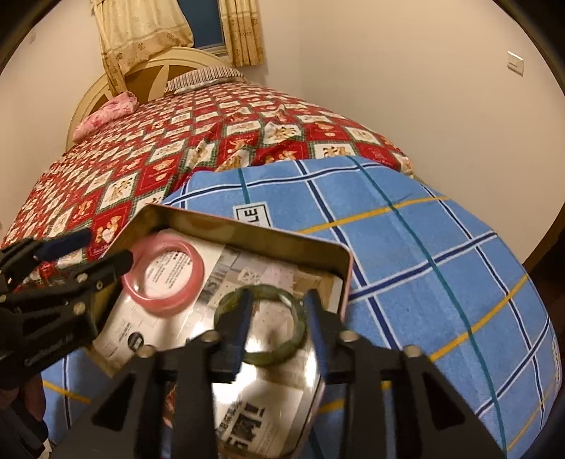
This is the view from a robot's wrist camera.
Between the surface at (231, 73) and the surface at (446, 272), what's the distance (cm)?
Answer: 181.8 centimetres.
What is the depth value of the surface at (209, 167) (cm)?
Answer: 32.5 centimetres.
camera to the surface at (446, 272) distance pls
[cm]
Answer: 15.7 centimetres.
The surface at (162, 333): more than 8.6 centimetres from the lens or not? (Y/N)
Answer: Y.
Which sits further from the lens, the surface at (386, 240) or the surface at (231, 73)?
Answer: The surface at (231, 73).
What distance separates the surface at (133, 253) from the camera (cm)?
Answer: 18.4 centimetres.
